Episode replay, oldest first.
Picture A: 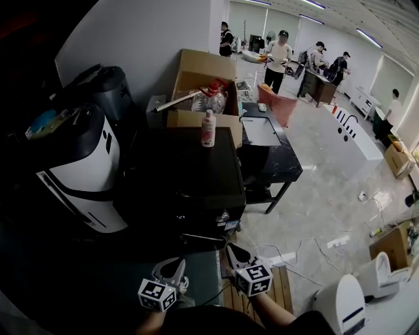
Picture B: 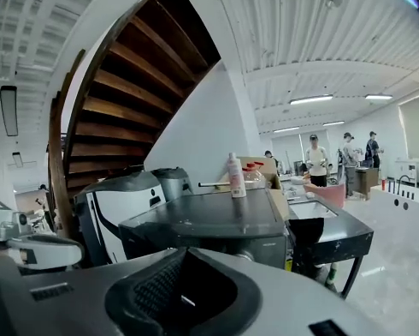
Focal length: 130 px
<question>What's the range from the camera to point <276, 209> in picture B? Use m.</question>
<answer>The picture puts point <276, 209> in picture B at a depth of 0.37 m.</answer>
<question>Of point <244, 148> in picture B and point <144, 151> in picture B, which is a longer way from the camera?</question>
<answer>Looking at point <244, 148> in picture B and point <144, 151> in picture B, the one further back is point <144, 151> in picture B.</answer>
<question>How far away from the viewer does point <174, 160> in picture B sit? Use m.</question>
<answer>Point <174, 160> in picture B is at a depth of 1.91 m.</answer>
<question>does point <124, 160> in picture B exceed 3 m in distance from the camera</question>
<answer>no</answer>
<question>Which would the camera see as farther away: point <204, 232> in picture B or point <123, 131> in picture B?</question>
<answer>Of point <204, 232> in picture B and point <123, 131> in picture B, the more remote from the camera is point <123, 131> in picture B.</answer>
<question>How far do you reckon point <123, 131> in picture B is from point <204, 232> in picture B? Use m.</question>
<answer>Measured point to point, point <123, 131> in picture B and point <204, 232> in picture B are 1.71 m apart.</answer>
